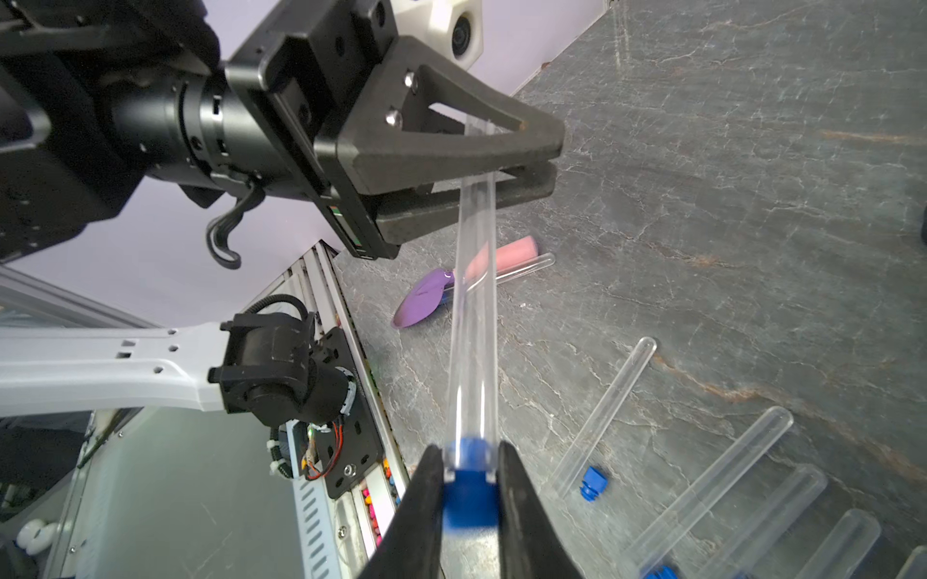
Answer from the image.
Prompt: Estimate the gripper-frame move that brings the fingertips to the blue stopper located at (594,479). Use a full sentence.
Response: In the end effector's own frame, reaching the blue stopper located at (594,479) takes a move of 97 mm to the right, 151 mm down and 99 mm forward.

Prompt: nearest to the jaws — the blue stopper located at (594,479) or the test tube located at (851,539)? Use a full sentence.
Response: Given the blue stopper located at (594,479) and the test tube located at (851,539), the closer one to the gripper is the blue stopper.

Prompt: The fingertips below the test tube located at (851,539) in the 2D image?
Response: No.

